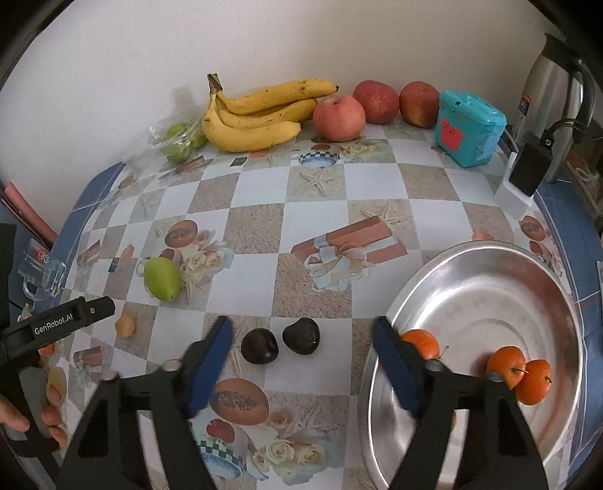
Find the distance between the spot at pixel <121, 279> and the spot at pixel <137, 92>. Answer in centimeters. 41.6
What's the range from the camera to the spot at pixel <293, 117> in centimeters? 29.6
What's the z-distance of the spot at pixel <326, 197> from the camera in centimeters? 23.8
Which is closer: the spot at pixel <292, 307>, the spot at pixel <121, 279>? spot at pixel <292, 307>
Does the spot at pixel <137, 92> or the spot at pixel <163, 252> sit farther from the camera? spot at pixel <137, 92>
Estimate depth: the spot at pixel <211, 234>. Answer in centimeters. 24.5
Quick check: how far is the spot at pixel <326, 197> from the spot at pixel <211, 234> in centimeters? 13.3
